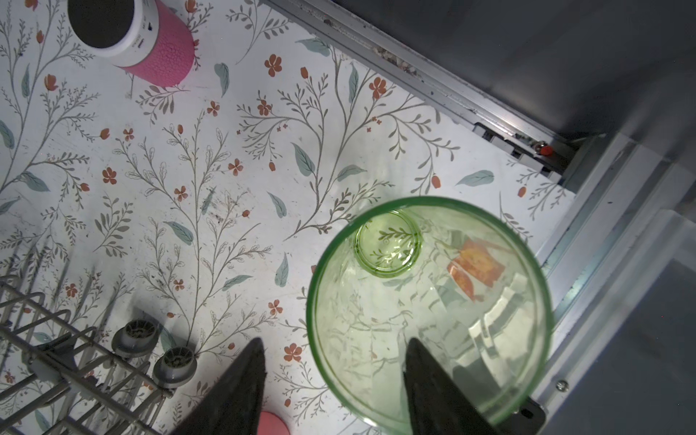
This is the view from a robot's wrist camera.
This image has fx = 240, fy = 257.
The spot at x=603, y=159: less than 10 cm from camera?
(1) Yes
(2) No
2
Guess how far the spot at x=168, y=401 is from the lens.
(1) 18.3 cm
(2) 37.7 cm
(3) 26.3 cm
3
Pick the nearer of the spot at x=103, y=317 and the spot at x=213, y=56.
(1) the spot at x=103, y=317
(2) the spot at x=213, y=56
2
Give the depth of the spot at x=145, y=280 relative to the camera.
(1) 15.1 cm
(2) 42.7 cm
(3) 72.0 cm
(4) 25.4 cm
4
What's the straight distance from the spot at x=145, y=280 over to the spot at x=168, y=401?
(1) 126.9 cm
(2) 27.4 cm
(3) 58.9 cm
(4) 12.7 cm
4
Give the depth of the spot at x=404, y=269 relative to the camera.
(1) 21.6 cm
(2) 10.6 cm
1
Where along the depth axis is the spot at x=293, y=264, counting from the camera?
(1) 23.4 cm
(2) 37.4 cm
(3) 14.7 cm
1
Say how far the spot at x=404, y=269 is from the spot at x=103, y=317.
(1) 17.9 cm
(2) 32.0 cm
2
